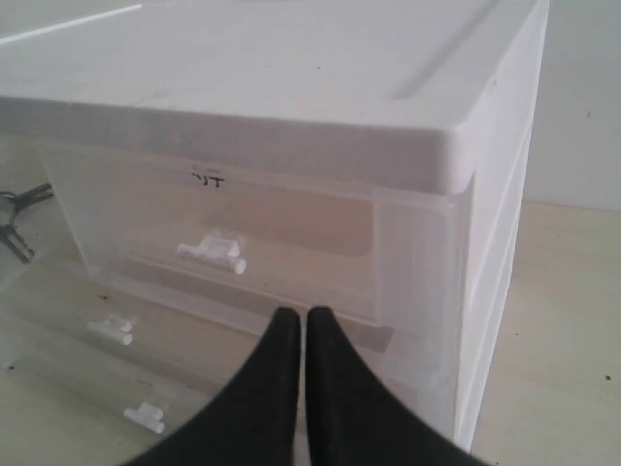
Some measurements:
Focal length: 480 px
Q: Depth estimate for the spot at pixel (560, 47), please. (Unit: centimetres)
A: Approx. 44.5 centimetres.
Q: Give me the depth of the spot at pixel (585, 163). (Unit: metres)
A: Approx. 0.487 metres.
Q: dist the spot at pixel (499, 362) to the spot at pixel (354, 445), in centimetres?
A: Approx. 32.5 centimetres.
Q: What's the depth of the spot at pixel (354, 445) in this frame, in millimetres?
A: Approx. 63 millimetres.
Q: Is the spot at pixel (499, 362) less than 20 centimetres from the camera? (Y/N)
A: N.
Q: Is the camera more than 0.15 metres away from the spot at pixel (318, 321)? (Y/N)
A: N.
